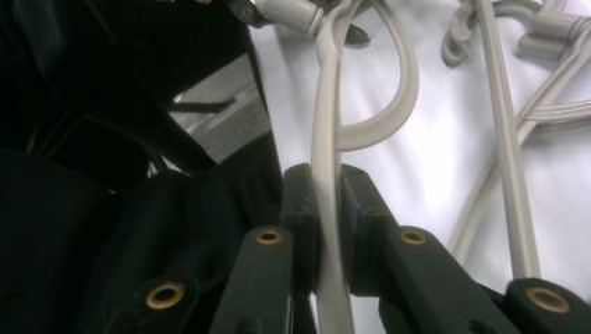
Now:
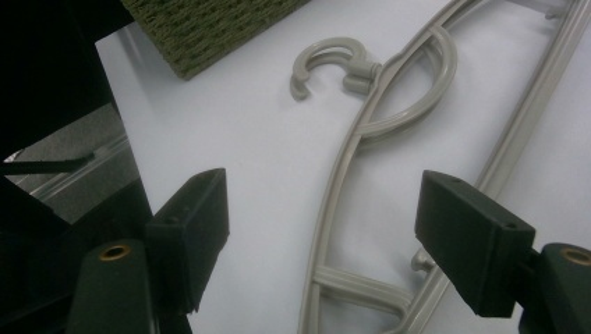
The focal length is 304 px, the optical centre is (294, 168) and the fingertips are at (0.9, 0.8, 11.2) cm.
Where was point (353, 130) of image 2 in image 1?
[527, 112]
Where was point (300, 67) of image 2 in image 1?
[460, 24]
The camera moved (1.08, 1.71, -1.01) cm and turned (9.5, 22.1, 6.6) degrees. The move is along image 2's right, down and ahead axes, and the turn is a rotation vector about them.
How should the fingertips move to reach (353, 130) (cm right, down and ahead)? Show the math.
In image 1: (527, 112)
Lens distortion: small
Without the rotation = (527, 112) rotated by (-9.5, -22.1, -6.6) degrees = (372, 153)
Shift in y = 153 - 130 = 23 px
Pixels from centre = 153 - 168 = -15 px
Depth = (focal length * move down - pixels from centre * move ahead) / shift = (304 * 1.71 - (-15) * (-1.01)) / 23 = (519.84 - 15.15) / 23 = 504.69 / 23 = 21.9 cm
Right of the camera = (x - centre x) * depth / focal length = (353 - 294) * 21.9 / 304 = 4.3 cm
Down from the camera = (y - centre y) * depth / focal length = (130 - 168) * 21.9 / 304 = -2.7 cm
Offset = (right, down, depth) - fingertips = (4.3, -2.7, 21.9) - (0.9, 0.8, 11.2) = (3.4, -3.5, 10.7) cm
Between the fingers? no
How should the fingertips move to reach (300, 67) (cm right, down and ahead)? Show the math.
In image 1: (460, 24)
Lens distortion: small, but there's too little parallax to triangulate reliably
Depth by eye ~ 26.7 cm
Right of the camera = (x - centre x) * depth / focal length = (300 - 294) * 26.7 / 304 = 0.5 cm
Down from the camera = (y - centre y) * depth / focal length = (67 - 168) * 26.7 / 304 = -8.9 cm
Offset = (right, down, depth) - fingertips = (0.5, -8.9, 26.7) - (0.9, 0.8, 11.2) = (-0.4, -9.7, 15.5) cm
Between the fingers? no
